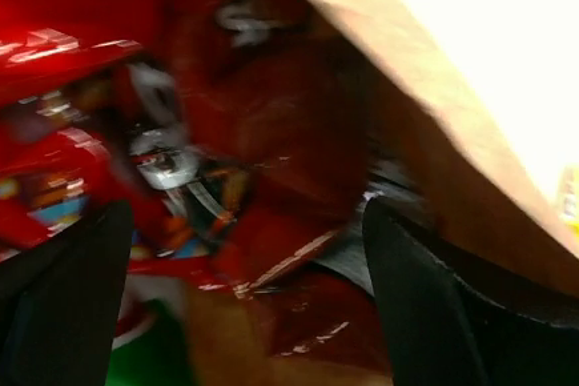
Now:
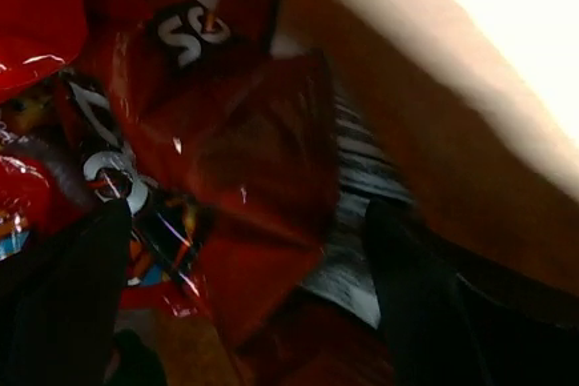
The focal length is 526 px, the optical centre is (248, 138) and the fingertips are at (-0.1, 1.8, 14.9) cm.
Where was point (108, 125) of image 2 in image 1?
[165, 104]
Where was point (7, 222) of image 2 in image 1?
[61, 189]
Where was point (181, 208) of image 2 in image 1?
[223, 179]
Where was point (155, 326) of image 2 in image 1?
[182, 296]
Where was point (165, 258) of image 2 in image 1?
[202, 230]
